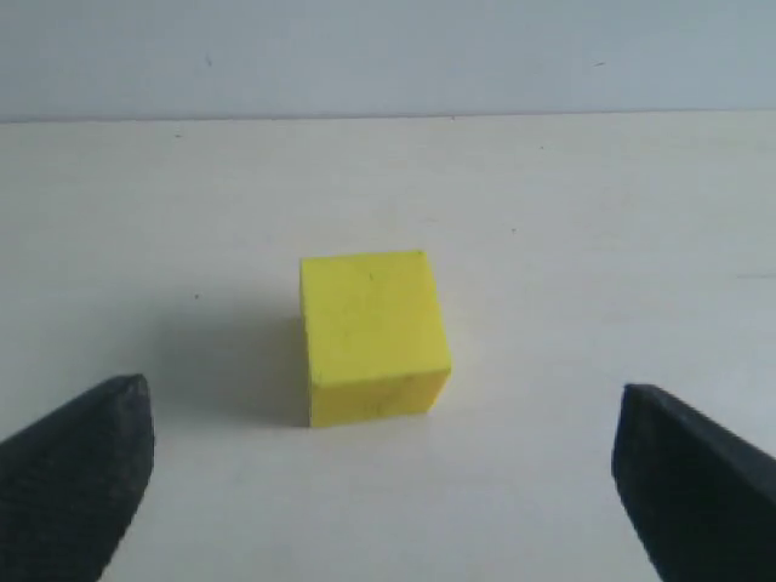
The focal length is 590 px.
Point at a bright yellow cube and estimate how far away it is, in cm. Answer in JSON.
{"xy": [378, 354], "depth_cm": 24.9}
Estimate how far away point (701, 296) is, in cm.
36.1
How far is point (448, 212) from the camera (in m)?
0.368
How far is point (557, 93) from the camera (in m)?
0.416
